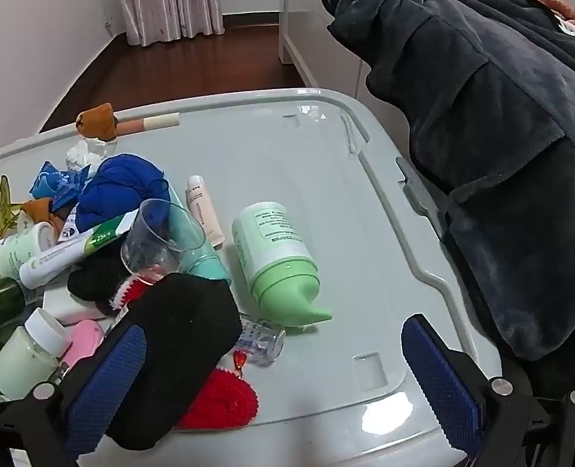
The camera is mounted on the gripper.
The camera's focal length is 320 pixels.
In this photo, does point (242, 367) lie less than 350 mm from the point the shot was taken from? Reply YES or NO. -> YES
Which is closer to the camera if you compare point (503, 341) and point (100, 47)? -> It looks like point (503, 341) is nearer.
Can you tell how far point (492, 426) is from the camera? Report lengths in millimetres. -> Close to 51 mm.
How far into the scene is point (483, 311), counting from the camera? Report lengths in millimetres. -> Roughly 207 mm from the viewpoint.
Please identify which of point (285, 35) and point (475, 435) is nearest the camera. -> point (475, 435)
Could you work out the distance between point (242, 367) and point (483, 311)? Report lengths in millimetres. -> Estimated: 184 mm.
